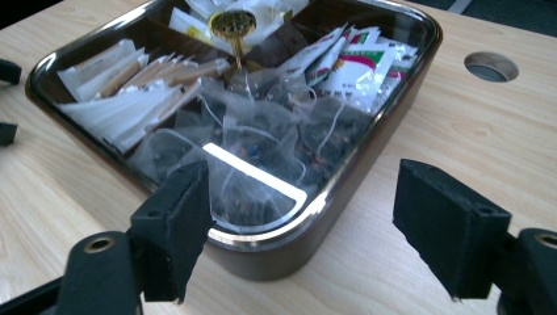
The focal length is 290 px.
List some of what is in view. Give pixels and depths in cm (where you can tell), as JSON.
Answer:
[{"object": "clear tea bags", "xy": [263, 148]}, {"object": "tray", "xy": [367, 151], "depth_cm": 16.7}]

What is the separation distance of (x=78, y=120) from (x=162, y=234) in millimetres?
178

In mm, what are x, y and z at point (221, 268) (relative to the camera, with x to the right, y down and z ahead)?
(-37, 74, 188)

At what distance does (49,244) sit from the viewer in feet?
0.67

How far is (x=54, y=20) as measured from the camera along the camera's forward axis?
1.278 ft

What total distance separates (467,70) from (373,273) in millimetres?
235

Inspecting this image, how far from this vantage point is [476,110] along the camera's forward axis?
25.7cm

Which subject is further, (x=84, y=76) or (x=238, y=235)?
(x=84, y=76)

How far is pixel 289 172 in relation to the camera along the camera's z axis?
17.1 cm

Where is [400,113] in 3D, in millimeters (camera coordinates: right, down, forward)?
(92, -33, 215)

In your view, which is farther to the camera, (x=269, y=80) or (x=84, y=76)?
(x=84, y=76)

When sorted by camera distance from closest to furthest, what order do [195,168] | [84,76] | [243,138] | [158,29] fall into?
[195,168] → [243,138] → [84,76] → [158,29]

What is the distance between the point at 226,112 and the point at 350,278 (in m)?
0.14

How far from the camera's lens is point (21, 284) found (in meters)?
0.19

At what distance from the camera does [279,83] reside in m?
0.21

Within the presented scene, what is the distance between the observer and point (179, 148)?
18.0 centimetres

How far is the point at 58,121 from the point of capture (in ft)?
0.62

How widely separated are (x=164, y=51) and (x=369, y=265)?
0.868 ft
